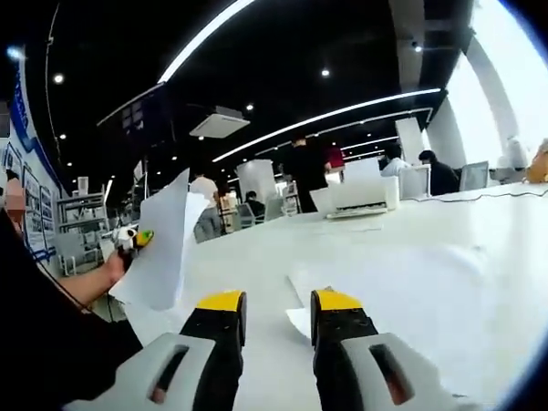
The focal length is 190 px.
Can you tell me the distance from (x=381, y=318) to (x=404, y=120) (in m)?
6.095

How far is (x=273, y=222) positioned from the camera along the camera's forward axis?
3.733 feet

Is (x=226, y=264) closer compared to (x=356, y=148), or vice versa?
(x=226, y=264)

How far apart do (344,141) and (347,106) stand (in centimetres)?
234.5

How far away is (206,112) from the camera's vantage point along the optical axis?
9.878ft

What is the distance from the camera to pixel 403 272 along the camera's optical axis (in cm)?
22.5

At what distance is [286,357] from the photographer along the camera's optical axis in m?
0.130

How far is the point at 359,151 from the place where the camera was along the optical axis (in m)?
5.661

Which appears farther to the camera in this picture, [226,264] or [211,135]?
[211,135]

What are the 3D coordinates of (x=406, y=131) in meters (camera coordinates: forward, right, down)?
(4.283, 3.802, -2.139)

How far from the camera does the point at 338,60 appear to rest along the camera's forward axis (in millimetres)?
2343

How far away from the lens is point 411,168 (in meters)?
1.432

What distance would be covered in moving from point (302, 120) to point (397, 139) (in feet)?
11.202

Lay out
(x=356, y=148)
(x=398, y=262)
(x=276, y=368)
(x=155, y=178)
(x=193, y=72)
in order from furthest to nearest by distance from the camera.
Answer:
1. (x=356, y=148)
2. (x=155, y=178)
3. (x=193, y=72)
4. (x=398, y=262)
5. (x=276, y=368)

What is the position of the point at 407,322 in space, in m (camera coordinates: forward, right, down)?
(0.127, 0.128, 0.114)

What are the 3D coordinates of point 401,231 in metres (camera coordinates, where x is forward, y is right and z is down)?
(0.414, 0.329, 0.069)

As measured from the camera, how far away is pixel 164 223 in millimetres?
351

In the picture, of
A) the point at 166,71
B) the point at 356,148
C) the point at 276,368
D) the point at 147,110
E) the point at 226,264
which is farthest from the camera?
the point at 356,148

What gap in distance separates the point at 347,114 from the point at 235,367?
17.409 feet

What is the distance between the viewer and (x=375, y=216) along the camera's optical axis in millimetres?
690

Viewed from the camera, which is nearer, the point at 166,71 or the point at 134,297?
the point at 134,297

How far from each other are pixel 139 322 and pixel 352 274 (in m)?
0.339

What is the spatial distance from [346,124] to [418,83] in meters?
2.500
